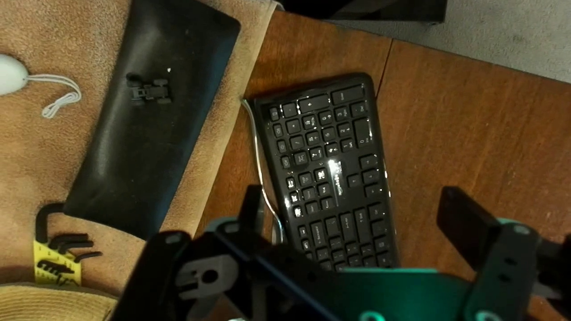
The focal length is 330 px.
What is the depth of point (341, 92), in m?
0.362
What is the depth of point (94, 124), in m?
0.356
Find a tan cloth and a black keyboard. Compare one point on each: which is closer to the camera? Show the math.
Tan cloth: at (62, 34), depth ≈ 33.1 cm
Black keyboard: at (316, 121), depth ≈ 36.8 cm
Depths: 33.1 < 36.8
Closer to the camera: tan cloth
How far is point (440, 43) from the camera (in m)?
1.129
